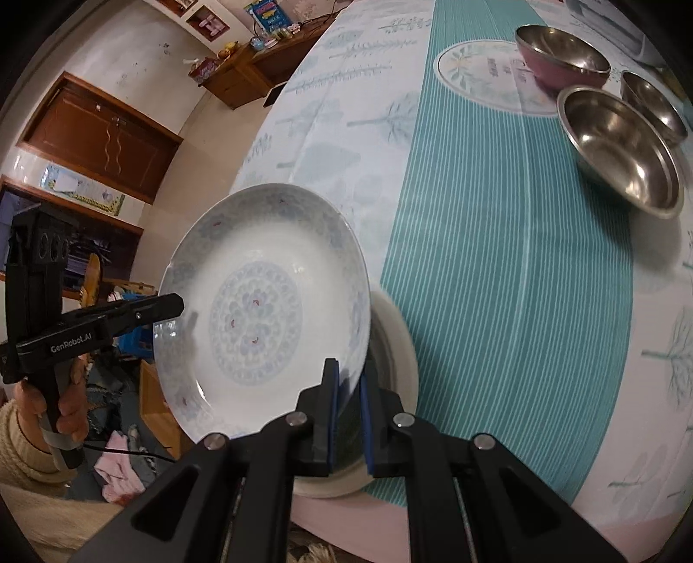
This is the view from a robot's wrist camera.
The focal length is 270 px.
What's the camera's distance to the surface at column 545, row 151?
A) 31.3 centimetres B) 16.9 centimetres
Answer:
B) 16.9 centimetres
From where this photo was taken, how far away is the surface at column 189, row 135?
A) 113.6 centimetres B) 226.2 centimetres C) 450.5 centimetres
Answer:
B) 226.2 centimetres
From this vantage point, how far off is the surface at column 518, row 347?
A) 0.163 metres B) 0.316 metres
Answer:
A) 0.163 metres
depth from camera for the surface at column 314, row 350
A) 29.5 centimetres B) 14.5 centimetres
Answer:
B) 14.5 centimetres
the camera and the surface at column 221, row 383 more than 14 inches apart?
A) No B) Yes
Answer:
A) No
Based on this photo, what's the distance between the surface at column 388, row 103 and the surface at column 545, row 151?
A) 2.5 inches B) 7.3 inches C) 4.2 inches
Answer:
B) 7.3 inches
